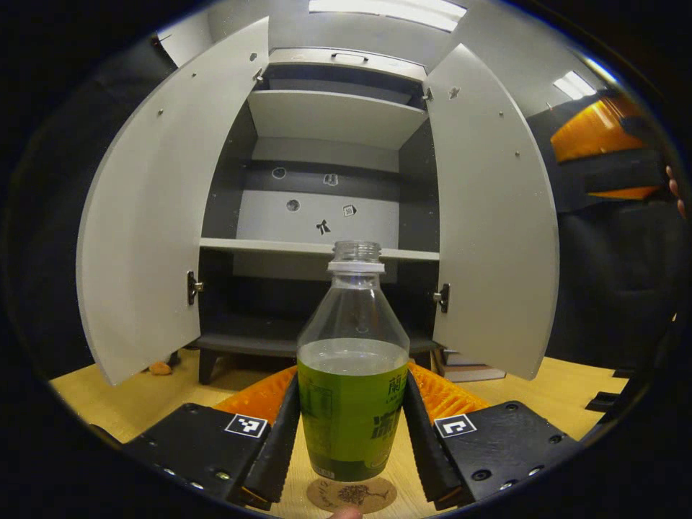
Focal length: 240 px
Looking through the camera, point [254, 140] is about 57.5cm away.
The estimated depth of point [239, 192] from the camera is 56.2cm.
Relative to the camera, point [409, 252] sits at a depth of 39.7cm.
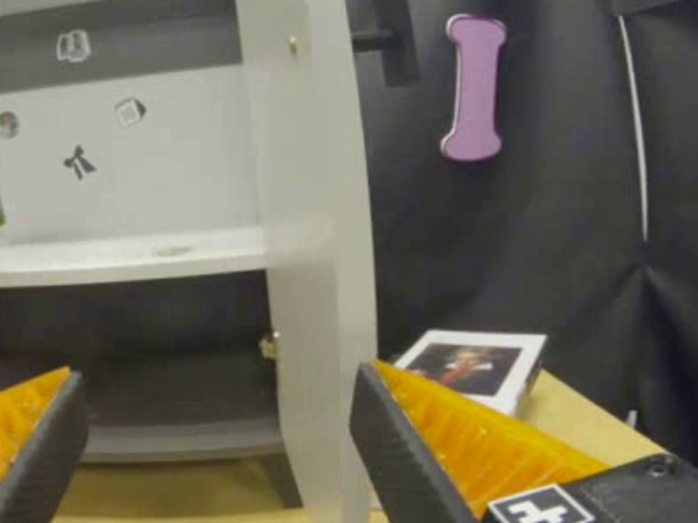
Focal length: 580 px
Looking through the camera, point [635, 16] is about 88.5cm away.
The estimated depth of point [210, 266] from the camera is 44.2cm.
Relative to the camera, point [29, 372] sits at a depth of 62.7cm.
